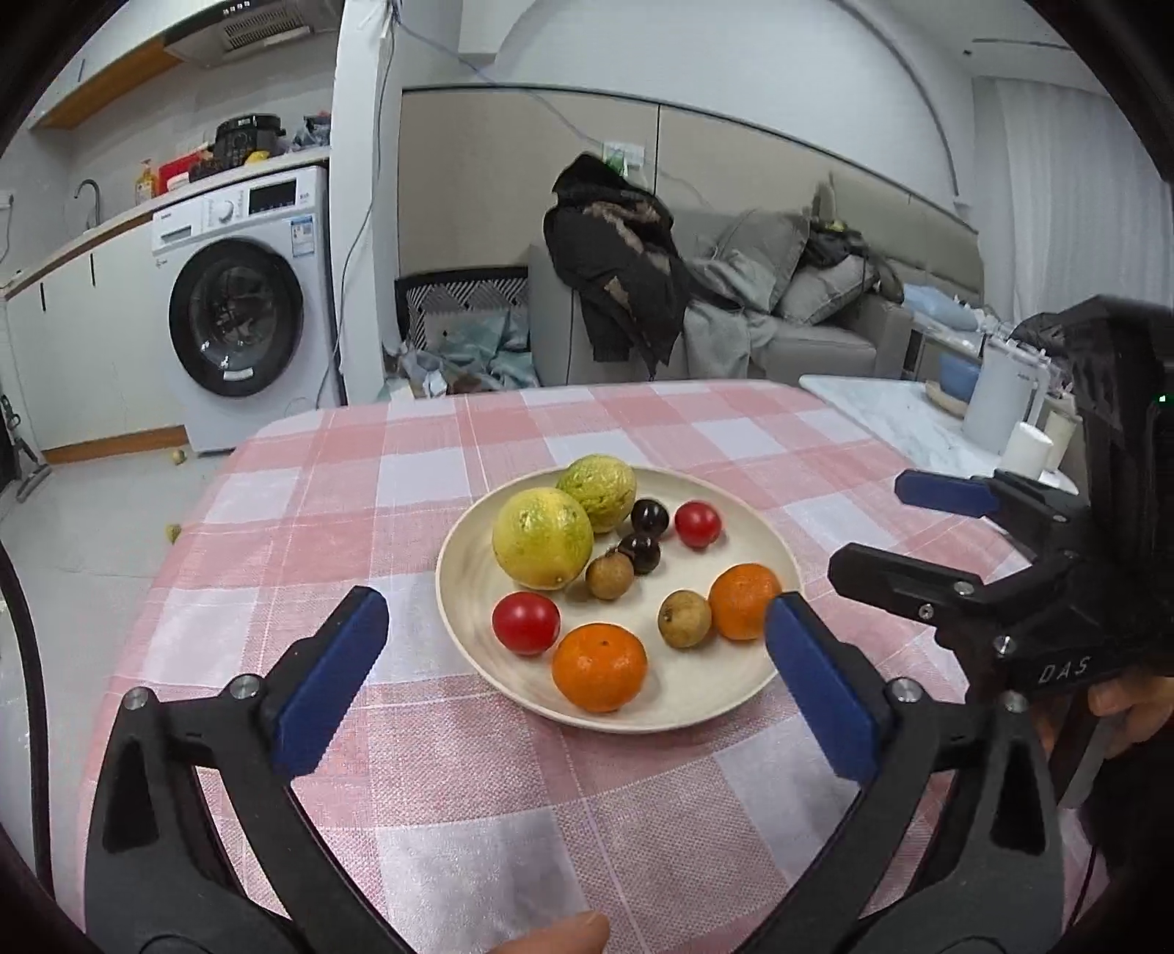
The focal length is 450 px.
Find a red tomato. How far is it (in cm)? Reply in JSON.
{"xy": [527, 621], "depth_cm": 18.9}
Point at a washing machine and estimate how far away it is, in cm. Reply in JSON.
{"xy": [242, 256], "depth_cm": 88.7}
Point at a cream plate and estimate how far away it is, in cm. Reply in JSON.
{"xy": [690, 687], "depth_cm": 18.7}
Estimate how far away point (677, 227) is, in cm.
163.9
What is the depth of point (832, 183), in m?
1.63
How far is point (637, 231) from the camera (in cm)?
109.4
